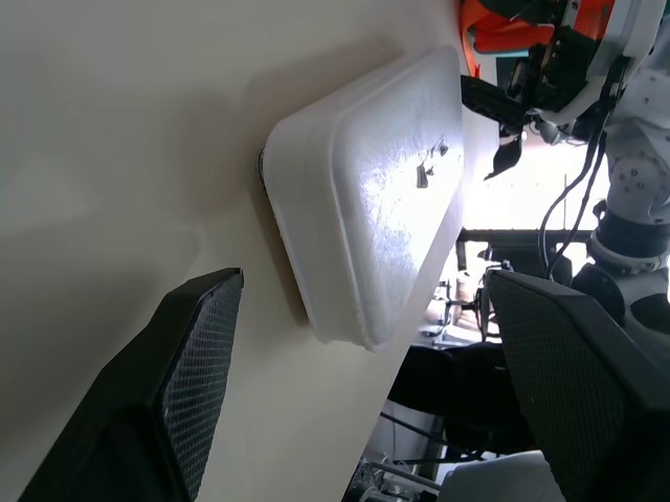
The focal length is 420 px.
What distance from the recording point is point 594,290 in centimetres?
37.4

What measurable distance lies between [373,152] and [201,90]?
0.052 m

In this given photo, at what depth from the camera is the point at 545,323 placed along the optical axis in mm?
76

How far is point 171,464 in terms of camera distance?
2.43 inches

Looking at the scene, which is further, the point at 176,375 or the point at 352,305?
the point at 352,305

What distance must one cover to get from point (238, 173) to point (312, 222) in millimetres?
26

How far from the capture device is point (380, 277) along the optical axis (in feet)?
0.465

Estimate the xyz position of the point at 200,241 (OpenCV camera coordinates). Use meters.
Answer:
(-0.037, -0.003, 0.112)

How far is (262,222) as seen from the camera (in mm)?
133

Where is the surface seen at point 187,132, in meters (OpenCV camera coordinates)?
(-0.038, -0.031, 0.107)

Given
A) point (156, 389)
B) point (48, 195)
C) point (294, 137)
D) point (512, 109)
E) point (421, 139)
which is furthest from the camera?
point (512, 109)

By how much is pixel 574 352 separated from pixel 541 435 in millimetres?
21

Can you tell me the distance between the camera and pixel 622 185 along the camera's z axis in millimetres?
313

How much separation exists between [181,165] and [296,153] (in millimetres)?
31

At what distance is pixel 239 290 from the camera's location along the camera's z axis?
93 mm

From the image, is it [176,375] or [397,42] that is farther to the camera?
[397,42]

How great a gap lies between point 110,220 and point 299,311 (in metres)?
0.084

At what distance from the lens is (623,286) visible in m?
0.357

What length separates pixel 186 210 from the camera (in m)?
0.108

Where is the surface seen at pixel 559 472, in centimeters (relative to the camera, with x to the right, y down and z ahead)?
(4.0, 3.9, 7.2)

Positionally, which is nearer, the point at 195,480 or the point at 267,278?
the point at 195,480

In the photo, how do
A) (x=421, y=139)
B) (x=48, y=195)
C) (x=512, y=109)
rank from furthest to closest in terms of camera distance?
(x=512, y=109), (x=421, y=139), (x=48, y=195)

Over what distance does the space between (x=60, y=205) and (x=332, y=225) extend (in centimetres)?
6.9
